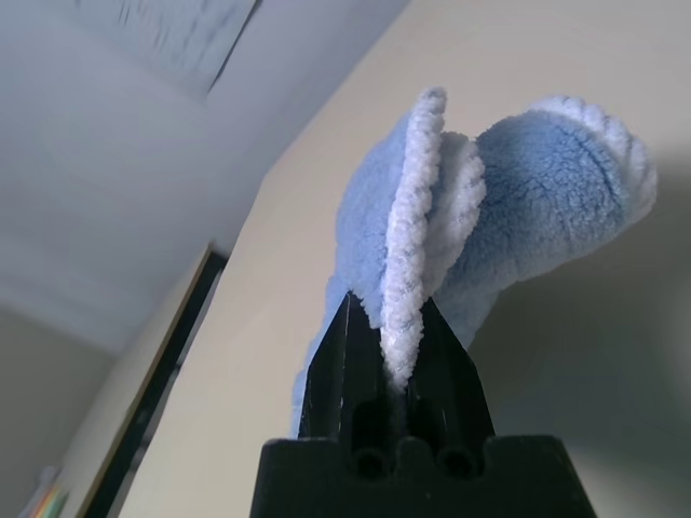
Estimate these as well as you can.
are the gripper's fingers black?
yes, the gripper's fingers are black.
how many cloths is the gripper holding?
just one
Depth estimate for the surface at 352,403, please. In m, please. No need to be exact. Number only.
0.08
Please estimate how far the surface at 393,368 lies from the white-edged layers at 416,227. In m, please. No need to be exact. Number only.
0.03
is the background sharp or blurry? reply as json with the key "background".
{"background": "blurry"}
Estimate depth: the white-edged layers at 416,227. In m, please. No need to be exact. Number only.
0.09
Depth reading at the surface at 409,477? In m, please. No need to be exact. Number only.
0.06
